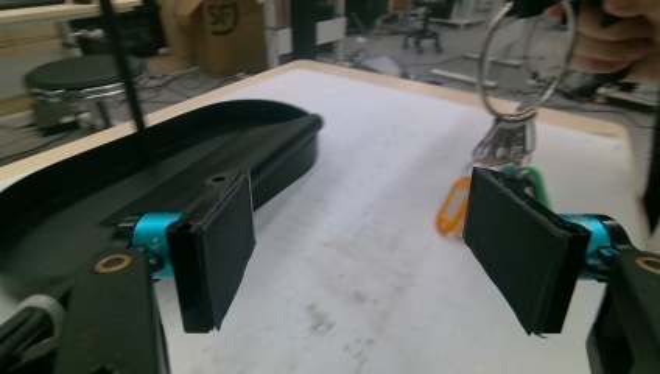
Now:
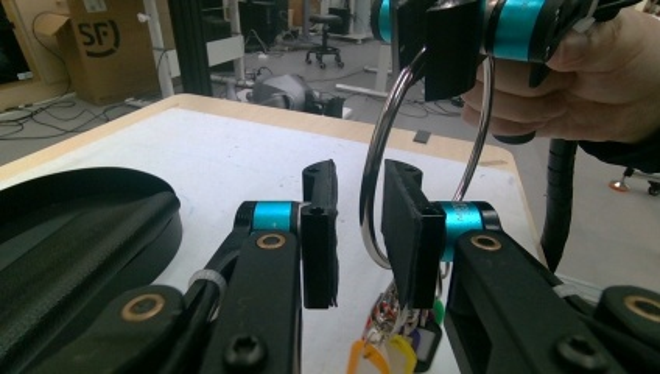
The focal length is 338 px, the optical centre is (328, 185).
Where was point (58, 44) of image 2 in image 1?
[190, 23]
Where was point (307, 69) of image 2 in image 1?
[404, 53]
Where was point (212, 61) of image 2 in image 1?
[319, 40]
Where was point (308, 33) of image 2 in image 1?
[408, 17]
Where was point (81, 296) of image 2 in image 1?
[270, 163]
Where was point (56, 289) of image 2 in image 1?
[258, 154]
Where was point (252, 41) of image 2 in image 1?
[352, 24]
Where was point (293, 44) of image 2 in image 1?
[392, 28]
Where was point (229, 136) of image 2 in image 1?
[347, 91]
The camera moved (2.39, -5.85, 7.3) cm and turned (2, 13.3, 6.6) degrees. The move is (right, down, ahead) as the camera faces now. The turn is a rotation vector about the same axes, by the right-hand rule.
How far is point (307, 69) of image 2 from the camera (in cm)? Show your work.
Same point in image 1: (404, 53)
Lens distortion: small
Corrected for the turn = (404, 53) rotated by (-2, -13.3, -6.6) degrees = (310, 66)
Parallax in x = 310 - 307 = 3 px, too small to triangulate
Estimated depth ≈ 308.0 cm
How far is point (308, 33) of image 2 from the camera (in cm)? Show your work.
Same point in image 1: (408, 17)
Lens distortion: small
Corrected for the turn = (408, 17) rotated by (-2, -13.3, -6.6) degrees = (309, 31)
Parallax in y = 31 - 33 = -2 px, too small to triangulate
Estimated depth ≈ 369.9 cm
